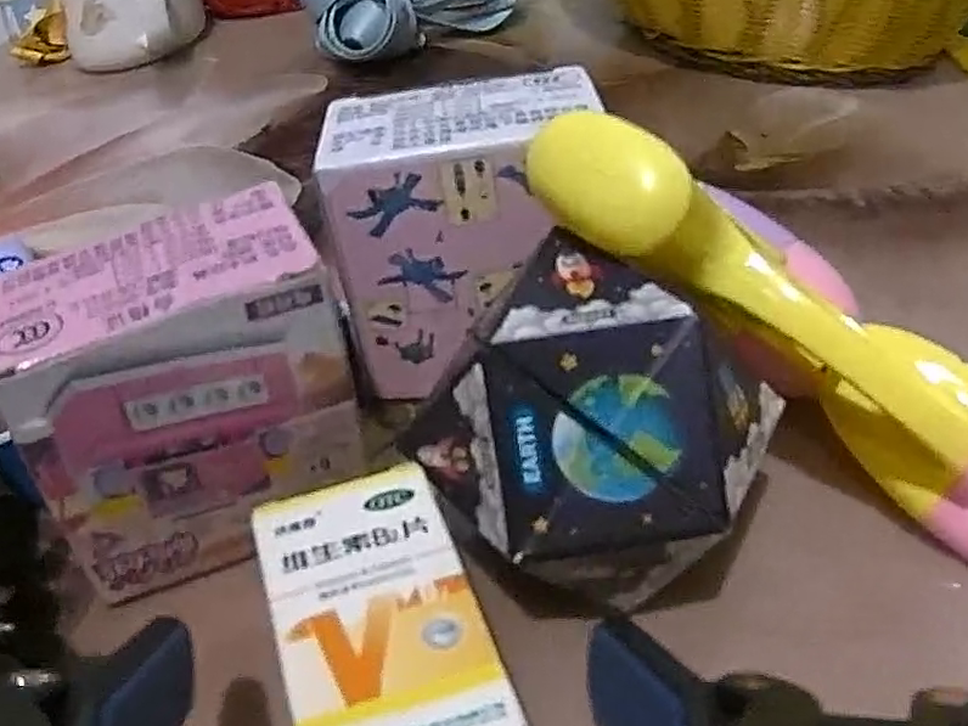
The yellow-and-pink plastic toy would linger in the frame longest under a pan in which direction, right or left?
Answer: Right.
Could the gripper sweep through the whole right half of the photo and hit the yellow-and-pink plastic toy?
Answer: Yes.
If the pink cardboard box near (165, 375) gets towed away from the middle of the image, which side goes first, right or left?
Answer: Left.
